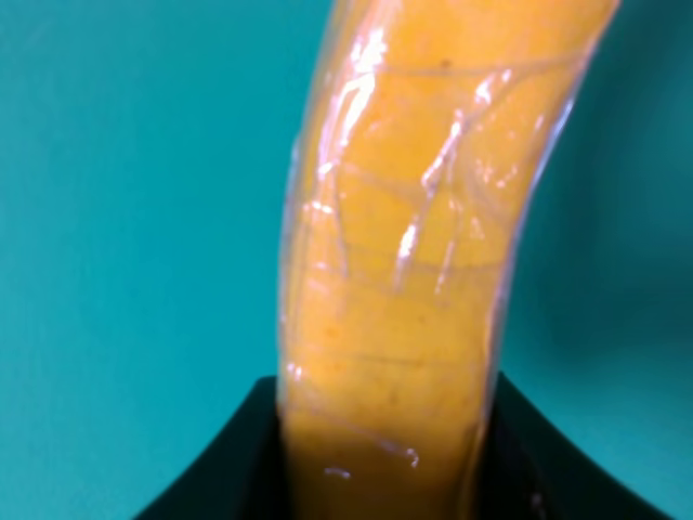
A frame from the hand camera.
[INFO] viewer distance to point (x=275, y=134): 24 cm
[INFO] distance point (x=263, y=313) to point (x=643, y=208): 14 cm
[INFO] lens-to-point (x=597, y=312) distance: 25 cm
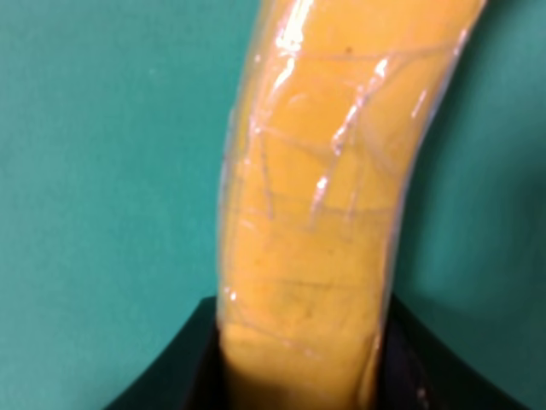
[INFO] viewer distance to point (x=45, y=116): 12 cm
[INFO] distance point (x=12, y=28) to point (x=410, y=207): 10 cm
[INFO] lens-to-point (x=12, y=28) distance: 11 cm
